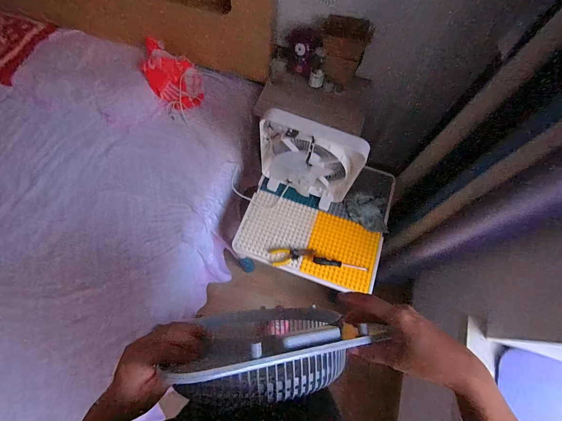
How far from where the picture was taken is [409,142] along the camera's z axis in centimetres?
99.2

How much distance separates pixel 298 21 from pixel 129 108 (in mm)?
803

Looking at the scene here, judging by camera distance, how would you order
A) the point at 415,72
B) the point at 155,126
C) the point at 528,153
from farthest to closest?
the point at 155,126 > the point at 415,72 > the point at 528,153

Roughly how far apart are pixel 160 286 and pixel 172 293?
5.0 centimetres

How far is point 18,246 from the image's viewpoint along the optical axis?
0.969 meters

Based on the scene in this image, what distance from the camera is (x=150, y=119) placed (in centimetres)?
120.1

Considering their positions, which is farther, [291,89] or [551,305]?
[291,89]

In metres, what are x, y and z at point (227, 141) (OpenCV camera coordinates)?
(-0.233, -0.300, 1.171)

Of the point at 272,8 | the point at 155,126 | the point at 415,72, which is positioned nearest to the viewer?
the point at 415,72

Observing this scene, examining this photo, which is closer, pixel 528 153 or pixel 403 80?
pixel 528 153

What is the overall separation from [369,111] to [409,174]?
305mm

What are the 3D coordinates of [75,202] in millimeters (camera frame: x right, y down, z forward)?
(-798, -31, 1059)

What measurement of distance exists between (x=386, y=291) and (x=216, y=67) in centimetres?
119.3

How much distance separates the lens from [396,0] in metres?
0.891

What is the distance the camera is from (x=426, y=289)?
3.127 feet

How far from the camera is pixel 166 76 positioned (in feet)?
3.896

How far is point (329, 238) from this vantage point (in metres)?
0.996

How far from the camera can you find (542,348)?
71.5 cm

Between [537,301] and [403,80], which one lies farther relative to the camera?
[403,80]

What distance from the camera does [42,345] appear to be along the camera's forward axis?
0.875 metres

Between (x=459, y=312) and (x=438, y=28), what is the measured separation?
885 mm

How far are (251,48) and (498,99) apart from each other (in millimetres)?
910

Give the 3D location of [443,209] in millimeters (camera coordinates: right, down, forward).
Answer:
(543, -4, 903)
